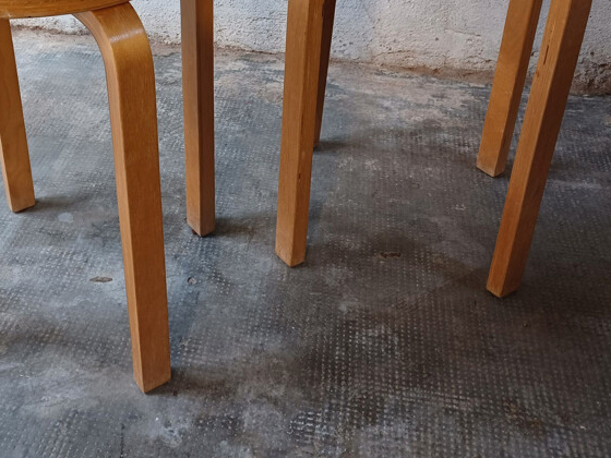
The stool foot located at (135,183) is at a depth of 44 inches.
